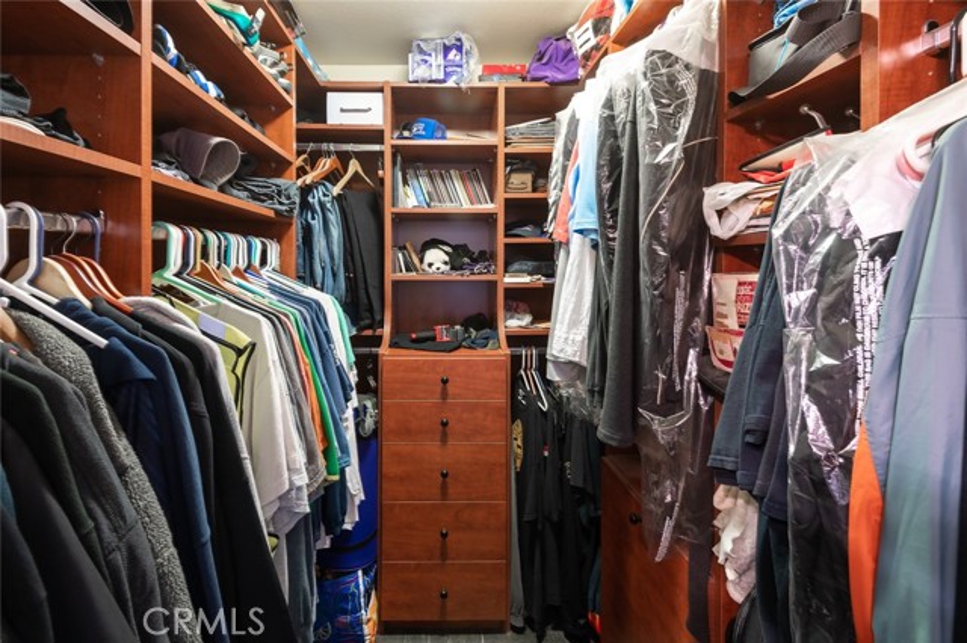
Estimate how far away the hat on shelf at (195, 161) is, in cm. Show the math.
Opposite edges: (157, 140), (239, 167)
Actual span across the line of sight ≈ 22.9 cm
Span in the image = √((239 - 157)² + (167 - 140)²) = 86 px
Focal length ≈ 490 px
Distance = focal length · actual span / span in the image = 490 · 22.9 / 86 = 130.5 cm
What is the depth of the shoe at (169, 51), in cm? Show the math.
Opposite edges: (156, 24), (183, 72)
Actual span across the line of sight ≈ 12.3 cm
Span in the image = √((183 - 156)² + (72 - 24)²) = 55 px
Distance = focal length · actual span / span in the image = 490 · 12.3 / 55 = 109.6 cm
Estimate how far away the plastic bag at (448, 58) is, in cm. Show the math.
Opposite edges: (407, 58), (479, 58)
Actual span across the line of sight ≈ 32.0 cm
Span in the image = 479 - 407 = 72 px
Distance = focal length · actual span / span in the image = 490 · 32.0 / 72 = 217.8 cm
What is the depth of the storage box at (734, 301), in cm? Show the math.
Opposite edges: (734, 273), (734, 329)
Actual span across the line of sight ≈ 12.1 cm
Span in the image = 329 - 273 = 56 px
Distance = focal length · actual span / span in the image = 490 · 12.1 / 56 = 105.9 cm
